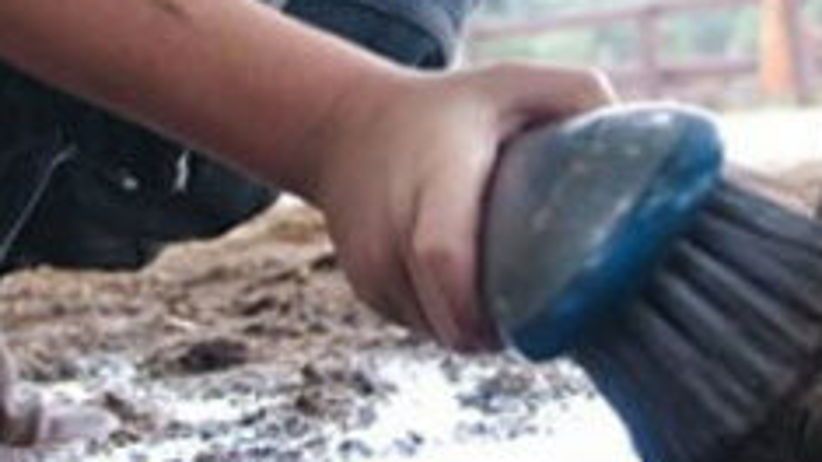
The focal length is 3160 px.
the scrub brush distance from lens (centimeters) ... 91.9
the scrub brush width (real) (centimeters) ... 6.9
